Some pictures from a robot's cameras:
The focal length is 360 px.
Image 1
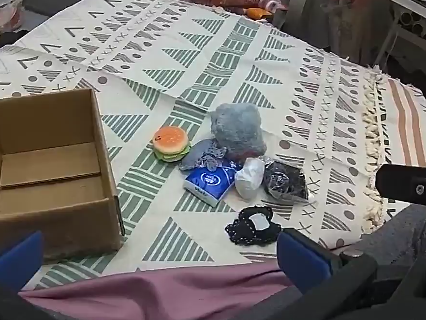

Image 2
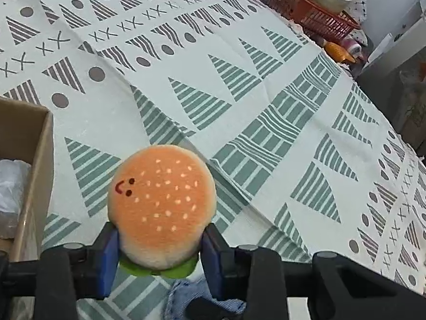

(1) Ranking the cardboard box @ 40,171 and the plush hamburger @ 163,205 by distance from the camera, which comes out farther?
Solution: The cardboard box.
